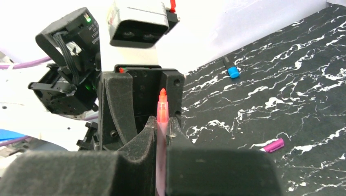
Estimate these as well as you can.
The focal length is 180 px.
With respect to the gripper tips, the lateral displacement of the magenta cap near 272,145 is 0.210 m to the right.
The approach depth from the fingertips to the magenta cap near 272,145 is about 0.071 m.
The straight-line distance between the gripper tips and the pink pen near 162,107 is 0.019 m.
